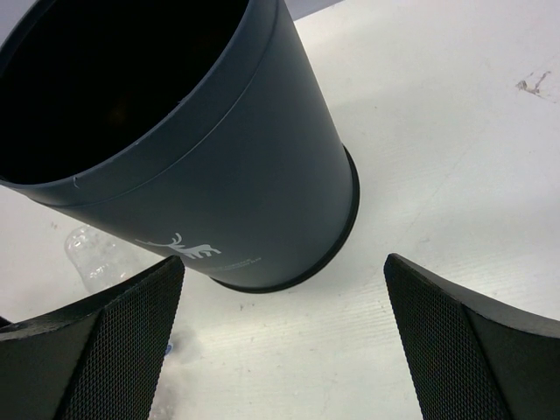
- depth order pixel (147, 368) vs pixel (333, 87) - farther: Pixel (333, 87)
- camera range to pixel (348, 59): 47.8 centimeters
- pixel (272, 391) camera distance: 34.9 centimeters
- range to pixel (87, 229): 53.2 centimeters
- estimated depth of pixel (316, 140): 26.8 centimeters
- lens-to-pixel (484, 128) distance: 37.4 centimeters
- measured distance pixel (147, 368) to pixel (333, 87): 43.6 centimeters
